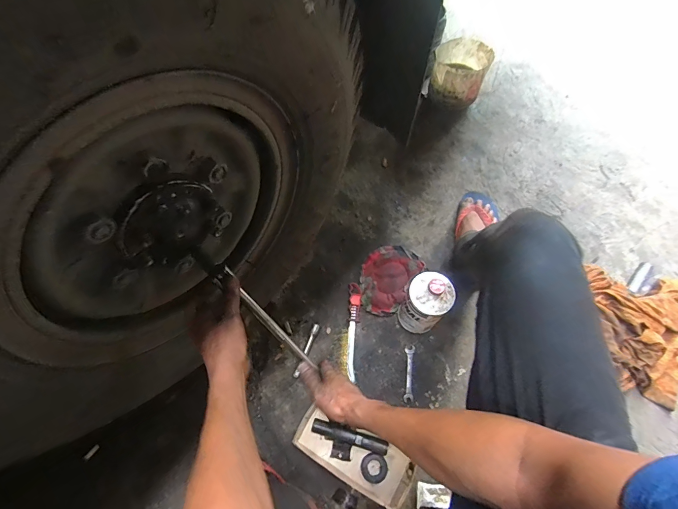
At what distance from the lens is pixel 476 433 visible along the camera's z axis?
0.362 metres

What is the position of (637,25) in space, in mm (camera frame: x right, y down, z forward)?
(614, -471, 708)

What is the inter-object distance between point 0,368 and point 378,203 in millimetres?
788

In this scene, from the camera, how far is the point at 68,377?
418mm

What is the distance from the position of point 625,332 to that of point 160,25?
0.948 m

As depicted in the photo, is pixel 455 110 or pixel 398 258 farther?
pixel 455 110

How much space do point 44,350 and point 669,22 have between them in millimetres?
1104

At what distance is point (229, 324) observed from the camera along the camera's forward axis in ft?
1.468

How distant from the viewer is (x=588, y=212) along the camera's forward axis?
920 mm

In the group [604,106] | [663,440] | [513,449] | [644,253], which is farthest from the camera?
[604,106]

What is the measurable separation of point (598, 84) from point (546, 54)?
0.204m

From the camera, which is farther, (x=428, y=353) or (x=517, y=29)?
(x=517, y=29)

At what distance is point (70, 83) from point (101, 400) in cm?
39.5

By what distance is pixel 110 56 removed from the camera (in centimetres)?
24.8

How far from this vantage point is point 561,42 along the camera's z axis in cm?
97.5

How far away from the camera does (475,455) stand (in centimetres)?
35.2

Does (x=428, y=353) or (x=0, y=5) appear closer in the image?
(x=0, y=5)

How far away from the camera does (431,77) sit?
1020 millimetres

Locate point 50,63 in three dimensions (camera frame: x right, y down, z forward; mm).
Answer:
(-182, -120, 217)

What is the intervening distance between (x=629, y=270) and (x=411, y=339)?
57.8 cm

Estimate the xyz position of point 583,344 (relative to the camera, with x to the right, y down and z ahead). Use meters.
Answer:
(0.252, 0.093, 0.355)

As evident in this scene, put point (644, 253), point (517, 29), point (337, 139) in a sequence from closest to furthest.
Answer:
point (337, 139)
point (644, 253)
point (517, 29)

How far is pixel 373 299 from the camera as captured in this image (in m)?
0.816
